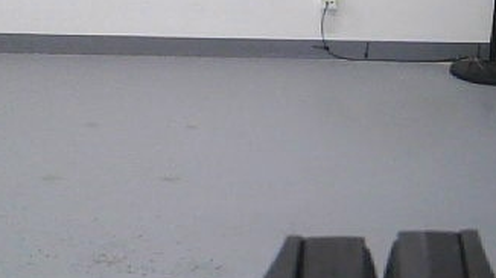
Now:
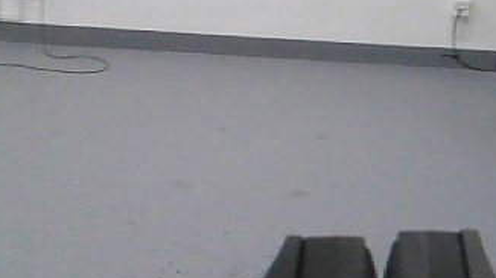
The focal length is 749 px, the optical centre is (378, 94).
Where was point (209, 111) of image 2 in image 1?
[78, 108]
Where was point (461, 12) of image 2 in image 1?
[329, 5]
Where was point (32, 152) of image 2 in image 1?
out of view
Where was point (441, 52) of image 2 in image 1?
[312, 44]
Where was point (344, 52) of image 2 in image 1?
[217, 47]
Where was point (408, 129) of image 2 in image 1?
[278, 116]
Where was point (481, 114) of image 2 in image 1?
[348, 99]
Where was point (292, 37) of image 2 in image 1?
[164, 33]
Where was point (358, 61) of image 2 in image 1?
[231, 55]
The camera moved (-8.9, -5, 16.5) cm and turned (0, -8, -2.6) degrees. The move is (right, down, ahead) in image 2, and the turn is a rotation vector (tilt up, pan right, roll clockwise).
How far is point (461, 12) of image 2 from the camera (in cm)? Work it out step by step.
Same point in image 1: (329, 5)
Lens distortion: small
With the camera's turn undone = (329, 5) rotated by (0, 8, 2.6) degrees = (438, 5)
Disparity in x = 438 - 461 = -23 px
Pixels from centre = 438 - 378 = 60 px
Depth = (focal length * move right - pixels from centre * move ahead) / disparity = (749 * (-8.9) - 60 * 16.5) / (-23) = (-6666.1 - 990) / (-23) = -7656.1 / (-23) = 332.9 cm
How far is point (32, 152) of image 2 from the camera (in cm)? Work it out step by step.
Same point in image 1: out of view, so can't triangulate
Depth: about 233.4 cm
